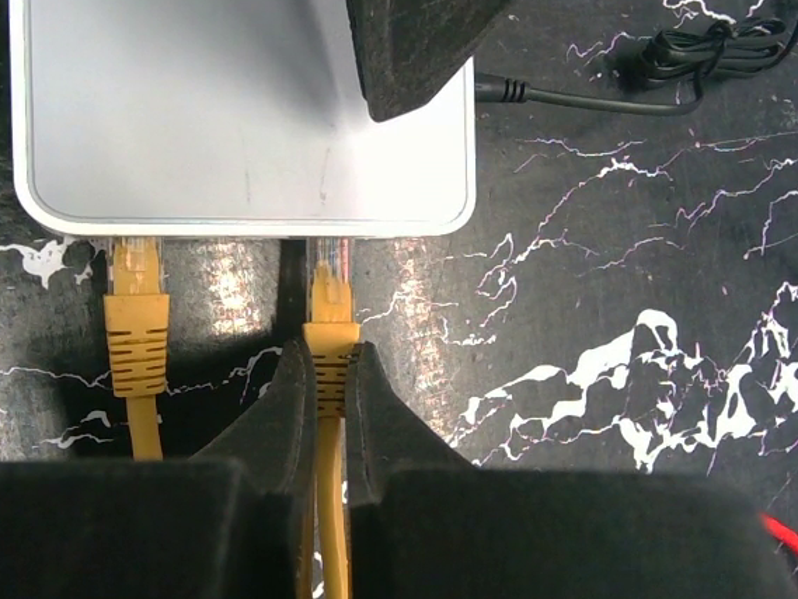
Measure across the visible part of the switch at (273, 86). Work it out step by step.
True span ≈ 10.1 cm
Opposite edges: (11, 86), (473, 86)
Span in the image = 473 - 11 = 462 px
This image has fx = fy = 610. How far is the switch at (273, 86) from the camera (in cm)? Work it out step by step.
Distance from the camera = focal length * true span / span in the image = 610 * 10.1 / 462 = 13.3 cm
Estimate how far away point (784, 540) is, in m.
0.229
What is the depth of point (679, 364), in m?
0.213
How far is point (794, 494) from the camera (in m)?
0.240
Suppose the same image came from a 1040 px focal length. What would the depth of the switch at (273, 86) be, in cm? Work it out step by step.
Distance from the camera = focal length * true span / span in the image = 1040 * 10.1 / 462 = 22.7 cm
